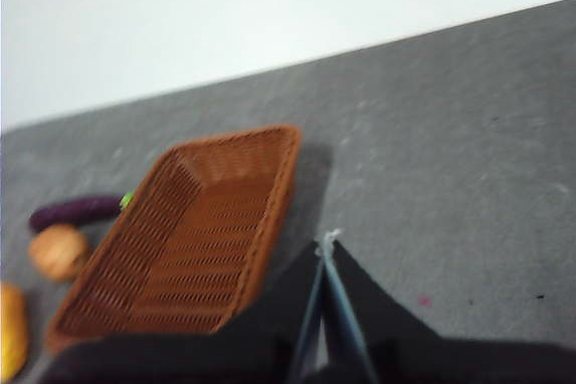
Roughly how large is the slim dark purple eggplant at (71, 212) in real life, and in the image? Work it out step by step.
Physical span ≈ 12.8 cm
Edges: (29, 221), (120, 203)
Span in pixels = √((120 − 29)² + (221 − 203)²) = 93 px
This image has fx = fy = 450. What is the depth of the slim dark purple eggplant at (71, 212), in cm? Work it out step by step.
Distance from the camera = focal length × physical span ÷ span in pixels = 450 × 12.8 ÷ 93 = 61.9 cm
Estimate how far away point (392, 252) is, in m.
0.427
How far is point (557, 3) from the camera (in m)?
0.702
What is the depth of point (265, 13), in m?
0.773
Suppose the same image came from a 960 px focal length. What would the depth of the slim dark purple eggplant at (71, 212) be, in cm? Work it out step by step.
Distance from the camera = focal length × physical span ÷ span in pixels = 960 × 12.8 ÷ 93 = 132.1 cm
